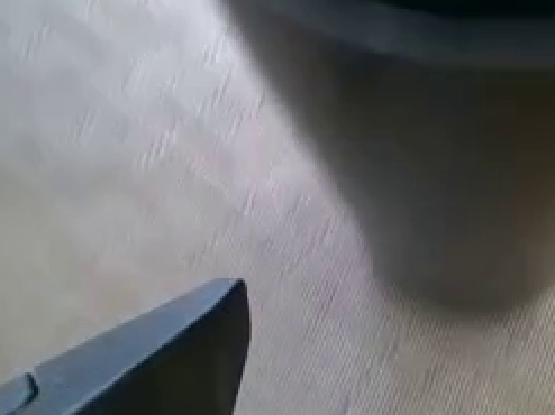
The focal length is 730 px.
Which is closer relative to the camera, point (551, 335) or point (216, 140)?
point (551, 335)

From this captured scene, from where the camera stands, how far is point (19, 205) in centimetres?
21.9

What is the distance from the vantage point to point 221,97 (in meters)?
0.22

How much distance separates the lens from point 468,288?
0.15 meters

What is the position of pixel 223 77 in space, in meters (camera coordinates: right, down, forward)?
(-0.014, -0.038, 0.221)

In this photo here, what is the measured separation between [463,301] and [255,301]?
5.6 centimetres

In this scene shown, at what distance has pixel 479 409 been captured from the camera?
168 mm

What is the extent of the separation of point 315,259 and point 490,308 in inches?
1.88

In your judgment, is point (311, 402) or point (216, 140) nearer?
point (311, 402)

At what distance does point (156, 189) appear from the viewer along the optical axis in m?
0.21

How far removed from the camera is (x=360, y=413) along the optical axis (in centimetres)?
17.5

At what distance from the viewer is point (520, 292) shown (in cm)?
15.8

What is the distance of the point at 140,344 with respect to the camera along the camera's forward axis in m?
0.09

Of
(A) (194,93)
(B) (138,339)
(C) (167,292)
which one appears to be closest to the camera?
(B) (138,339)

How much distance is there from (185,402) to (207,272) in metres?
0.11

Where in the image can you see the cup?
(488, 23)

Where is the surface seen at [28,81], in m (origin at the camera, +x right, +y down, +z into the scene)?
(-0.070, -0.037, 0.235)

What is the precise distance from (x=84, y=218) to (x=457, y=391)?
4.29 inches
